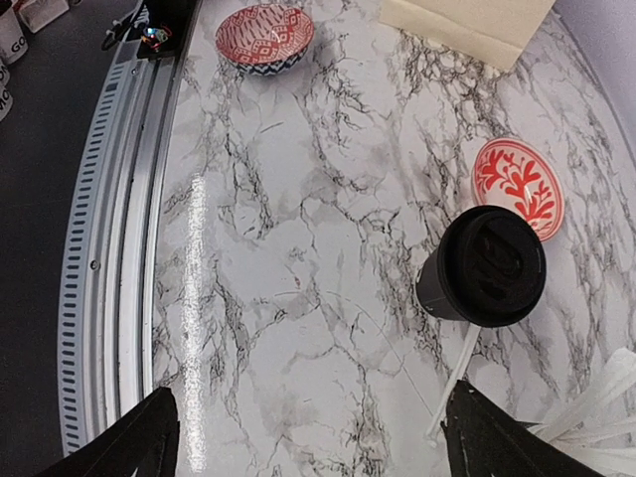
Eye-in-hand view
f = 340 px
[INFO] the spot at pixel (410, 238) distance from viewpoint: 338 millimeters
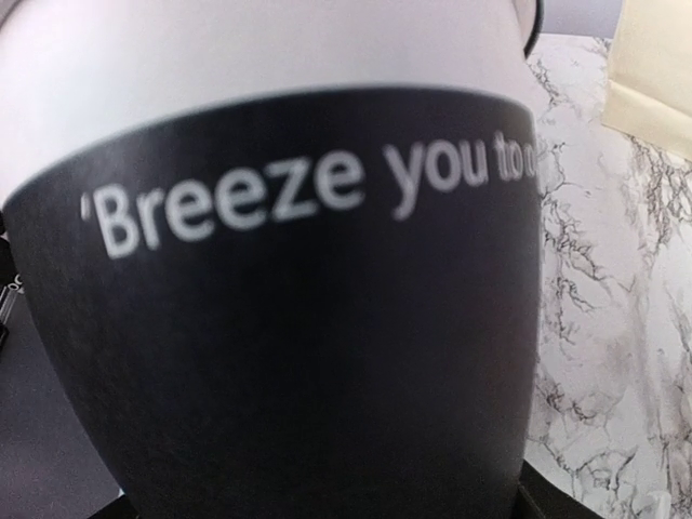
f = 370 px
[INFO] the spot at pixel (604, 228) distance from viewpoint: 247 millimeters
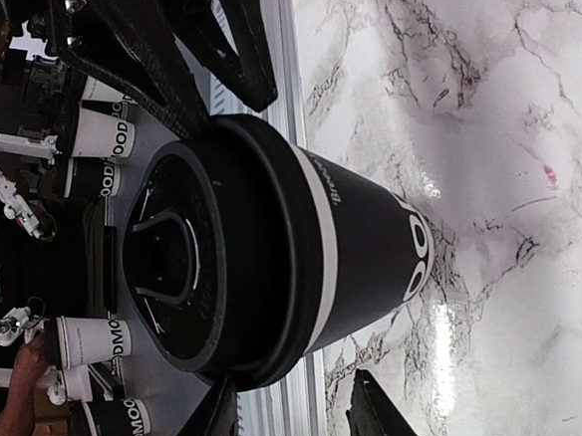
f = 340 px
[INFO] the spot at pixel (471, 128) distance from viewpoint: 151 millimeters
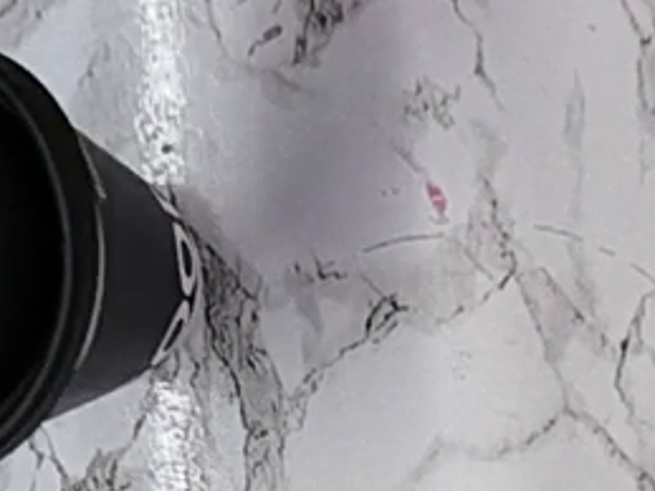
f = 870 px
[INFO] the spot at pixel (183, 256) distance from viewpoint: 255 millimeters
